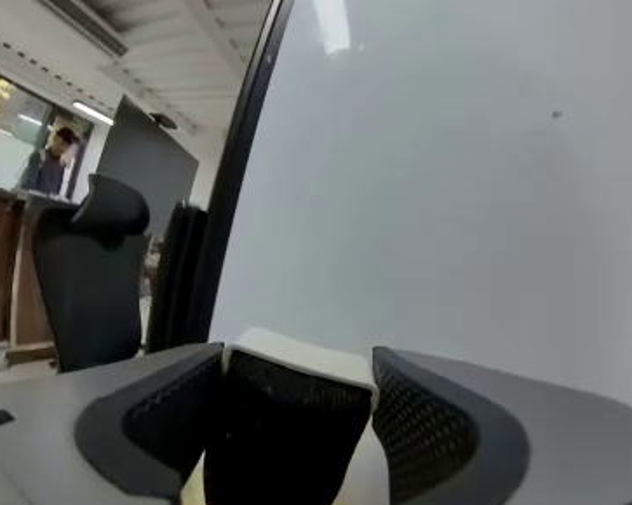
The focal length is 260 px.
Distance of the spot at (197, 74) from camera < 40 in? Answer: No.
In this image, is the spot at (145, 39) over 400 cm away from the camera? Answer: No.
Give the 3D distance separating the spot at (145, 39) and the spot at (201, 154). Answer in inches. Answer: 64.8 in.
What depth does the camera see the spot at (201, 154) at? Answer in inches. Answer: 128.9 in.
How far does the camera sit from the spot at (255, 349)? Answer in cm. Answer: 9.7 cm.
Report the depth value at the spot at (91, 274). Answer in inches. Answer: 24.1 in.
